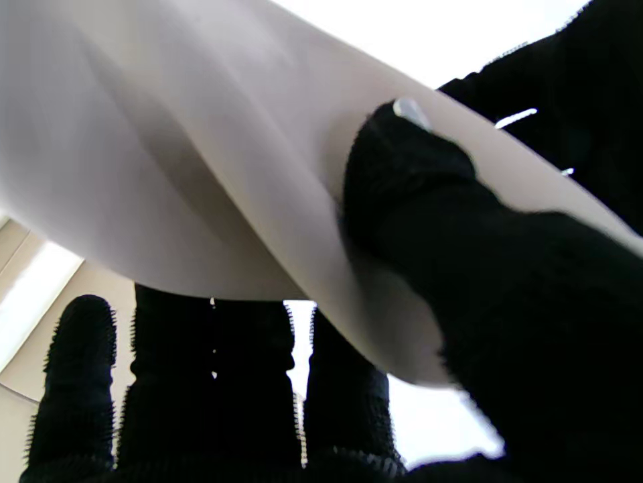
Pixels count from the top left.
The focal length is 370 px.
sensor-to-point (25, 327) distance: 0.351 m
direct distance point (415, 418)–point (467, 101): 0.419 m
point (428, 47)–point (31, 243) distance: 0.531 m
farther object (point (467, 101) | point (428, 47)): point (428, 47)
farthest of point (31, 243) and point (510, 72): point (31, 243)
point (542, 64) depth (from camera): 0.132 m
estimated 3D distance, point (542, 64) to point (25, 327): 0.471 m
